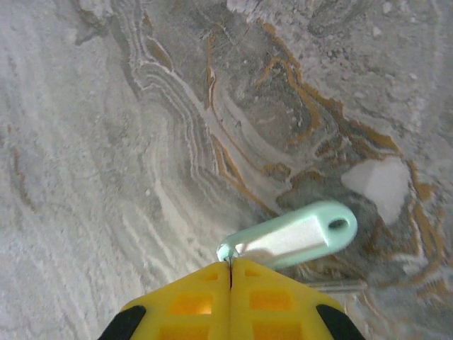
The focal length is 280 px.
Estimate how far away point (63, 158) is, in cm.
13.3
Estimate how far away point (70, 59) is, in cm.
12.4
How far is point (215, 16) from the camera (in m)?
0.099
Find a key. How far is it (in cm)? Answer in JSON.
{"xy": [294, 235], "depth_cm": 9.4}
